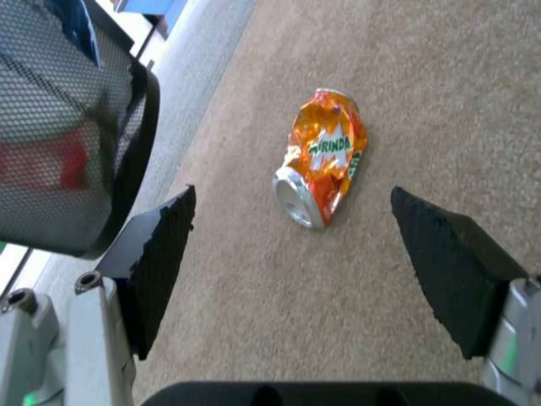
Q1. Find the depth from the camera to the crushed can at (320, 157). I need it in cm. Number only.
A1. 28.1

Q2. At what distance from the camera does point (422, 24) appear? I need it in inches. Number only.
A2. 11.4

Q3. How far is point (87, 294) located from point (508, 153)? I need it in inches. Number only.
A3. 9.6

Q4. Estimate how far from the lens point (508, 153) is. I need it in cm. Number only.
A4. 18.5

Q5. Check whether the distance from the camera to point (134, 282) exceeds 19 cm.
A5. no

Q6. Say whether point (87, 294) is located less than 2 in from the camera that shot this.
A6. no

